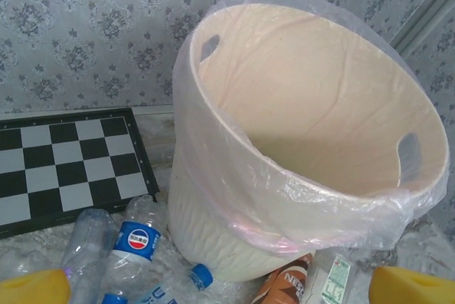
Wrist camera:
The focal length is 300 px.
### Going by the photo, to move the blue-capped bottle at (145,216) to where the black-and-white checkerboard at (35,171) is, would you go right or left?
Left

### Does moving the gripper forward 43 centimetres result in the fingertips passing the blue-capped bottle at (145,216)? Write 1 for yes and 0 for no.
1

